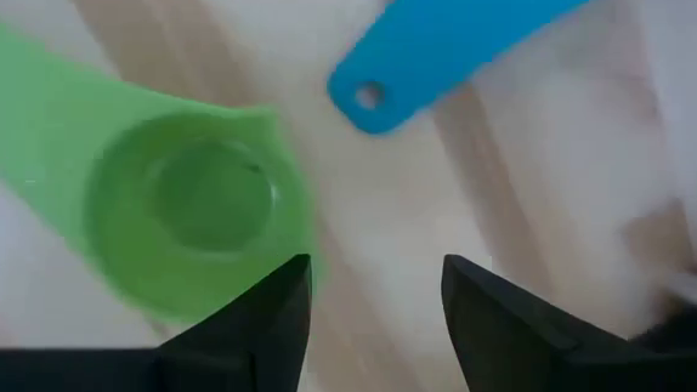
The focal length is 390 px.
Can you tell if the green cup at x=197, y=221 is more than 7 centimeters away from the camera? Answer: Yes
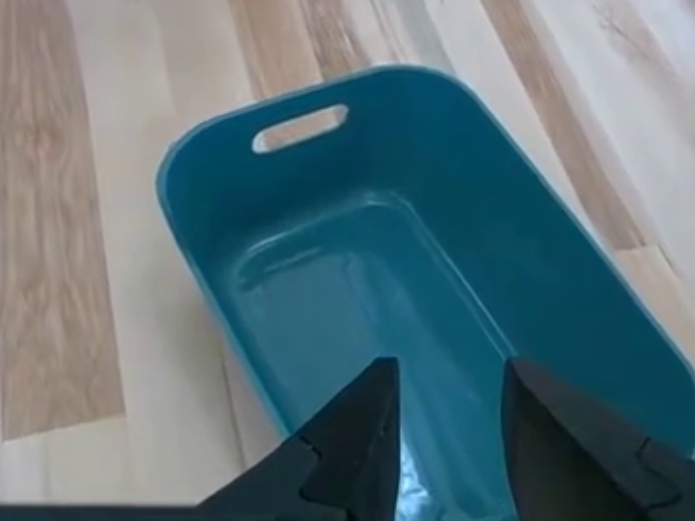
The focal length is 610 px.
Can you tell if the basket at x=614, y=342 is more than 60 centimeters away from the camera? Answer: No
